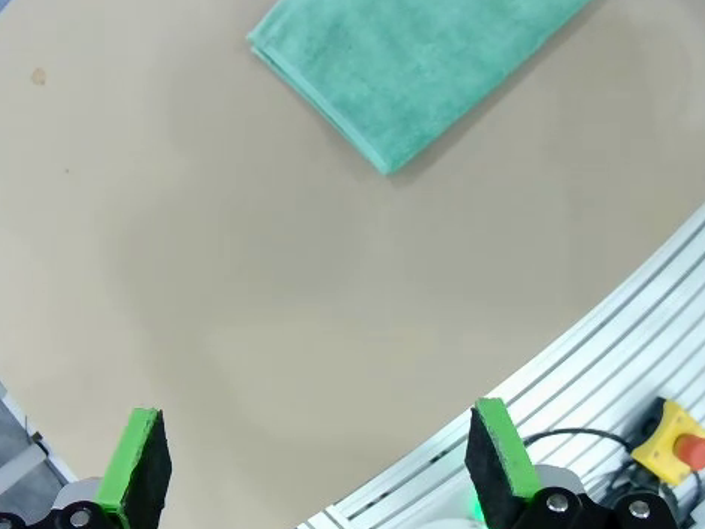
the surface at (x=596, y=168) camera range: 42.6 centimetres
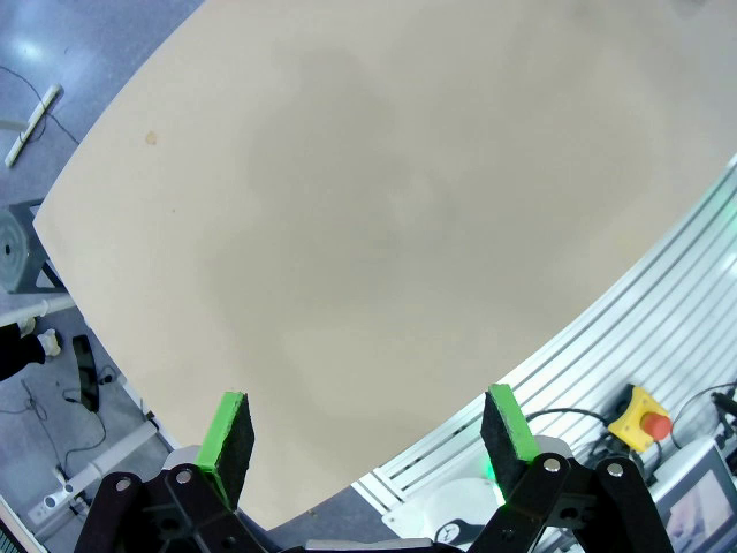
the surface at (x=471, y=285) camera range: 43.9 centimetres
